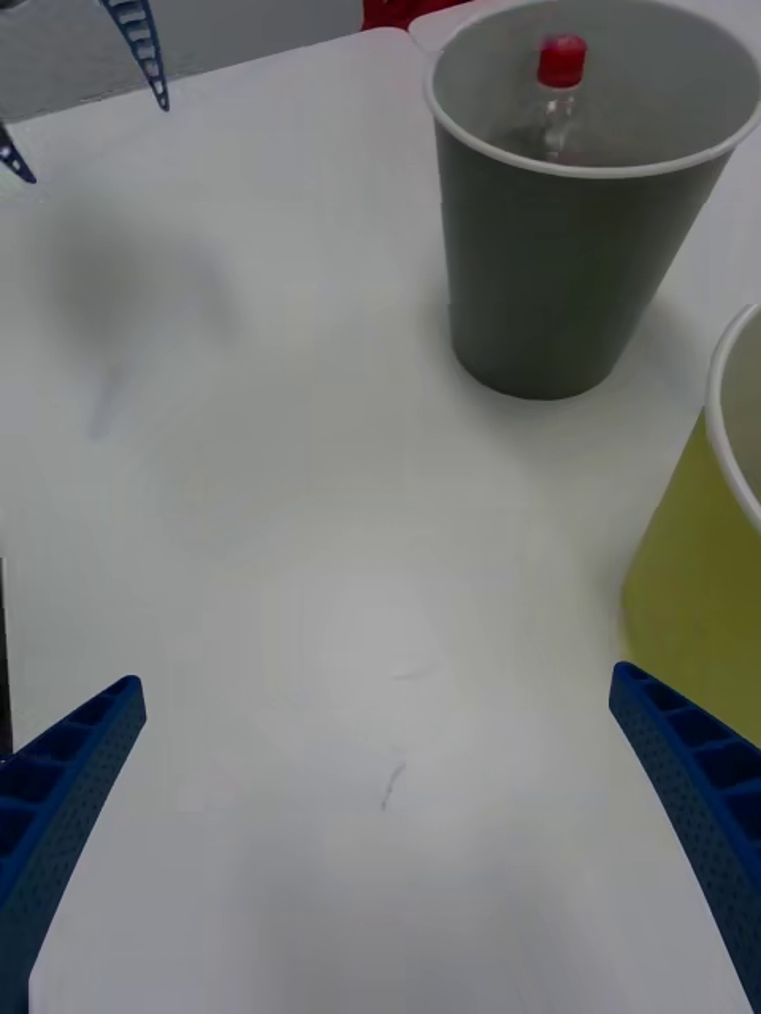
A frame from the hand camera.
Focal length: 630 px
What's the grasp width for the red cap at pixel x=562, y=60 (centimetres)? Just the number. 3.0
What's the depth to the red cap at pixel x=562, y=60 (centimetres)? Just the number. 44.8
